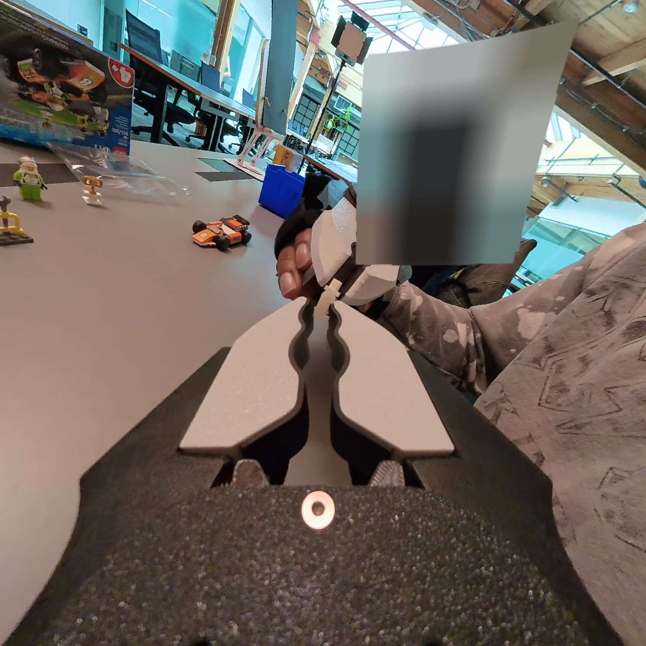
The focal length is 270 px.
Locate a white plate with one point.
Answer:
(93, 201)

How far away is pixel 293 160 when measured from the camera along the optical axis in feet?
3.364

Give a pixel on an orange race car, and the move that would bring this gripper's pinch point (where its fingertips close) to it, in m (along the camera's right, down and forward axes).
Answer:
(222, 232), offset (-0.156, -0.132, 0.280)

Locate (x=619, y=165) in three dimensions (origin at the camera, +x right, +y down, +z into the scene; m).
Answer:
(4.851, -2.575, 4.428)

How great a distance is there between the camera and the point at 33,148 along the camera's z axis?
1.274 ft

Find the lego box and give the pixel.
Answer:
[66,91]

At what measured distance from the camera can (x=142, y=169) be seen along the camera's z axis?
46.6cm

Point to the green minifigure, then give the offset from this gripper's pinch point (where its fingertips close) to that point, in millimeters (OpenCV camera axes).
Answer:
[29, 181], offset (-312, -141, 146)

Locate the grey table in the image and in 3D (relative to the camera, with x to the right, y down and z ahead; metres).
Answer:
(122, 332), at (-0.167, 0.008, 0.226)

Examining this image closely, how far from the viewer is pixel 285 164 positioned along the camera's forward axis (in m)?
0.999

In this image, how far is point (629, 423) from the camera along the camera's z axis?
0.189 m

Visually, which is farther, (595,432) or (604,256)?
(604,256)

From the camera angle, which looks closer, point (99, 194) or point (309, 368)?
point (309, 368)

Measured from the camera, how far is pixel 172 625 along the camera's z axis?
37 mm

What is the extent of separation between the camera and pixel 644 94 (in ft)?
11.593

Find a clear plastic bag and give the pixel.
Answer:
[118, 175]

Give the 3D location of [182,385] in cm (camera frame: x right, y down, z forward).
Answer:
(-4.1, 1.8, 7.9)

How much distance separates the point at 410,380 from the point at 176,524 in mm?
65

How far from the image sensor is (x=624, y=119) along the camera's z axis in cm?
381.0

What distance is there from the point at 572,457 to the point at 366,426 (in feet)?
0.771

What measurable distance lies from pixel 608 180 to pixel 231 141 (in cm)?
660.4

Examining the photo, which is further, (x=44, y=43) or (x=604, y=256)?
(x=44, y=43)
